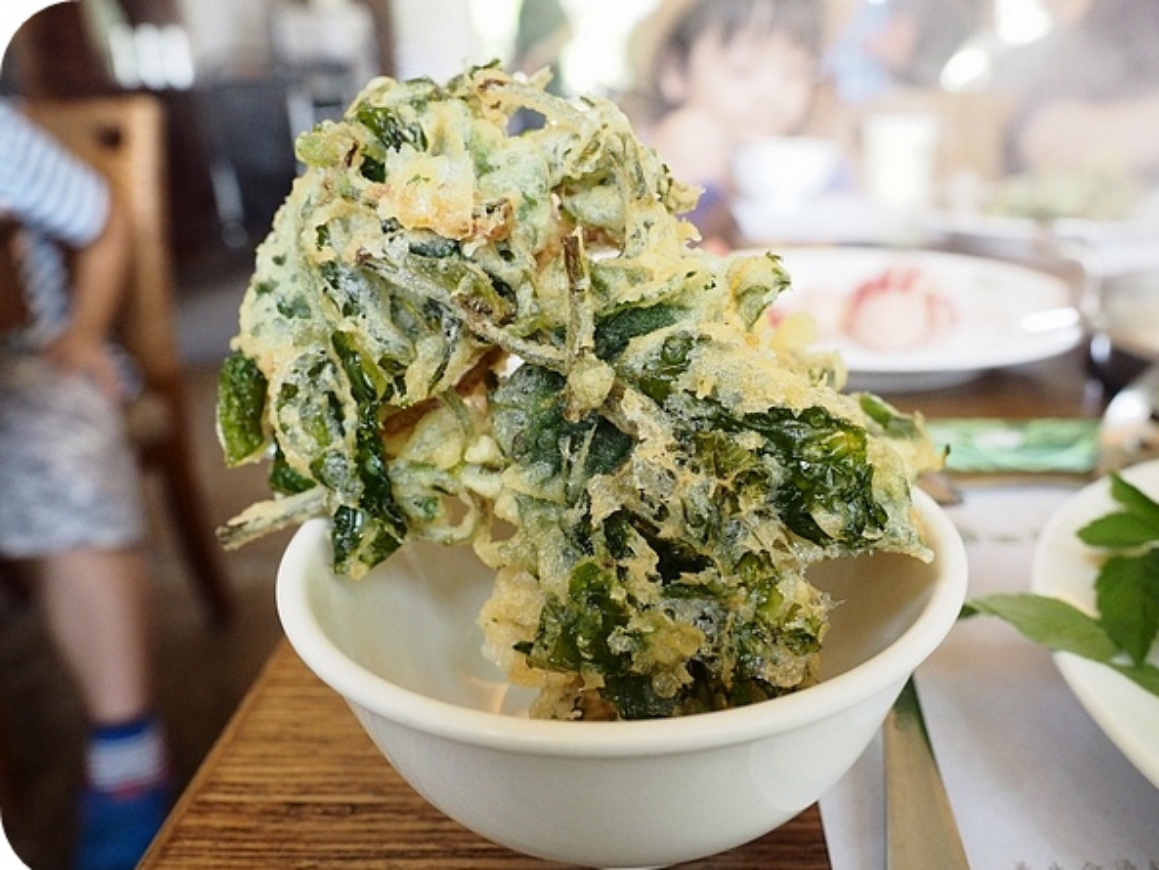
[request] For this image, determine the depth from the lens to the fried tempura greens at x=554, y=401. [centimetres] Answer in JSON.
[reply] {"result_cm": 21.7}
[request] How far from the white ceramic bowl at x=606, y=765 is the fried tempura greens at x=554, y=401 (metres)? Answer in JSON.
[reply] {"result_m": 0.063}
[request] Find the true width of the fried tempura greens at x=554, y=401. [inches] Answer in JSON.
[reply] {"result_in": 4.7}
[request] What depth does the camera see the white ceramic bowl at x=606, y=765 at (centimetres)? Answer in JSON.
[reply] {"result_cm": 19.4}
